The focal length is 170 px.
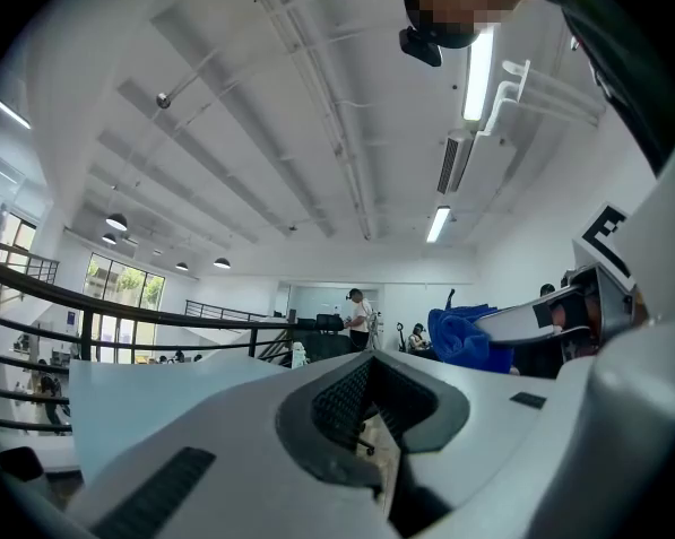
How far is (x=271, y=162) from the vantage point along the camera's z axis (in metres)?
2.46

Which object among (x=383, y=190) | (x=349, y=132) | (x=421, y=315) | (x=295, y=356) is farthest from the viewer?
(x=421, y=315)

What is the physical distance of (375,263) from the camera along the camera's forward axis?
14.738 feet

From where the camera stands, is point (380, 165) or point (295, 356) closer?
point (295, 356)

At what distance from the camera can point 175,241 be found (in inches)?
182.05

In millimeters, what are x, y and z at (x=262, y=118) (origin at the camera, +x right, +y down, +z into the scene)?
(-1071, -2222, 1844)

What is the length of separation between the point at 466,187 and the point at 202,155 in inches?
194.76

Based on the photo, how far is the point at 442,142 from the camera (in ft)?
6.11

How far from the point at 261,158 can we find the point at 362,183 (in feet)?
6.30

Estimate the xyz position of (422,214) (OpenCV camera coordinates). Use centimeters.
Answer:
(191.5, -124.7, 351.0)

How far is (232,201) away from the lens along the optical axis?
3745 millimetres

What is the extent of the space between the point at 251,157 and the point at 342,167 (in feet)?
5.78

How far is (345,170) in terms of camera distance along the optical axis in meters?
2.46

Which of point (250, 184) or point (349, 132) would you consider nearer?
point (349, 132)

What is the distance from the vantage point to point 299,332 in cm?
209.8

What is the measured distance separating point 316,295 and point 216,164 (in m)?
4.98

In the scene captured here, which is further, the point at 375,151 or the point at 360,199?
the point at 360,199

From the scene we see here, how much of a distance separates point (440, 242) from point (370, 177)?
2.78m

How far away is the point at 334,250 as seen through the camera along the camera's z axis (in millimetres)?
4936

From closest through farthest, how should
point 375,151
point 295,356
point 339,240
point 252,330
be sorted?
1. point 295,356
2. point 252,330
3. point 375,151
4. point 339,240

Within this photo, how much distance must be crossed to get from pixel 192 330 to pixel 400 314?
7.58 m

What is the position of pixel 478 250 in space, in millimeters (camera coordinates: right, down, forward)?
(3758, -507, 3766)

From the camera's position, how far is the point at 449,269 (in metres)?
3.96
